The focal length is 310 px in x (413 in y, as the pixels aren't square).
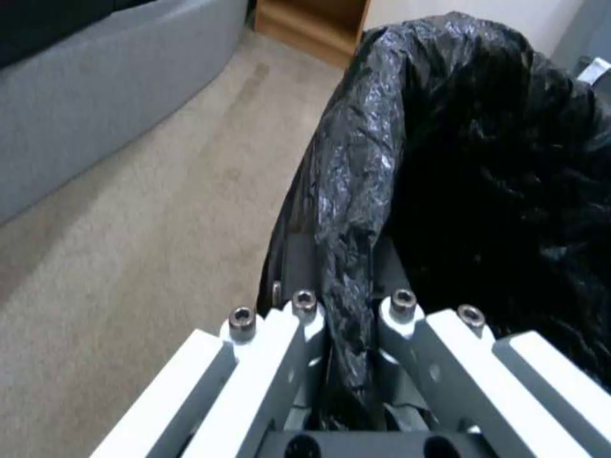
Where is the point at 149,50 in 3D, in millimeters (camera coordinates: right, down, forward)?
(-310, -266, 610)

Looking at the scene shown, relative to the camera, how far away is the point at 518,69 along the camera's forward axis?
0.527ft

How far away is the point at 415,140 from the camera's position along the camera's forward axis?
16.6cm

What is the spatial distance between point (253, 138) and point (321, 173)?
704mm

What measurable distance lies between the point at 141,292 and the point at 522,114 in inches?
19.47

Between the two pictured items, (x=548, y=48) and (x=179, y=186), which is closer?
(x=179, y=186)

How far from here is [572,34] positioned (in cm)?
124.8

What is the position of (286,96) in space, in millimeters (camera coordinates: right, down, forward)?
(-58, -309, 963)

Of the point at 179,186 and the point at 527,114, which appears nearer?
the point at 527,114

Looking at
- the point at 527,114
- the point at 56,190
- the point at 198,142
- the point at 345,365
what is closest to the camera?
the point at 345,365

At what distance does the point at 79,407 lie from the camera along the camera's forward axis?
14.56 inches

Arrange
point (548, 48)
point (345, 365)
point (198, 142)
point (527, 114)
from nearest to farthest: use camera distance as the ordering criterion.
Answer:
point (345, 365)
point (527, 114)
point (198, 142)
point (548, 48)

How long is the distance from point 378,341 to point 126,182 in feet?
2.033

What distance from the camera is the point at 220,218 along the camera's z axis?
1.981ft

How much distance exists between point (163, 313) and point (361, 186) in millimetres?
440

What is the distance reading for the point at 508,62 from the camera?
0.517ft

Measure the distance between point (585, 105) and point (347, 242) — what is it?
16.7cm

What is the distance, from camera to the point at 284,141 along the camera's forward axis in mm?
818

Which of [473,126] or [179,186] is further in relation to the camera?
[179,186]

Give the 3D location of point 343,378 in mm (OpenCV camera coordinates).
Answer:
(10, 31, 84)

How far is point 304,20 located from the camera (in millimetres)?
1202

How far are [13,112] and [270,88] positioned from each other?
25.57 inches

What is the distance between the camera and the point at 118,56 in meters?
0.545
